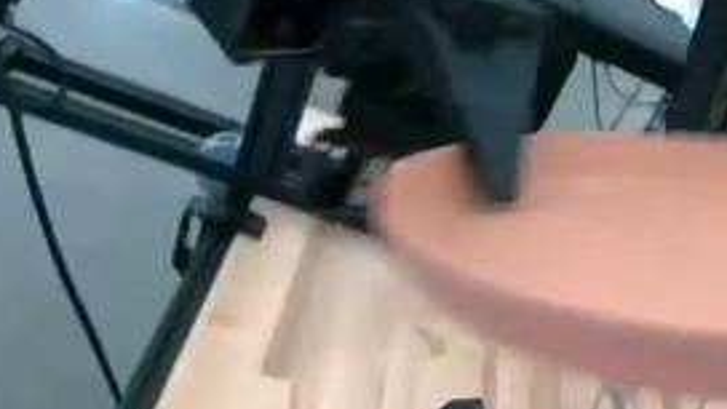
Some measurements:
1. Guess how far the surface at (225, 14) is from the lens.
33 centimetres
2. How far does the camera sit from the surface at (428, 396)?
64 centimetres
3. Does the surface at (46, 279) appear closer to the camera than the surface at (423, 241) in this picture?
No
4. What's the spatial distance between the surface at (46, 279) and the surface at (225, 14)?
155 centimetres
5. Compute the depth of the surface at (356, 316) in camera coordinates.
70 centimetres
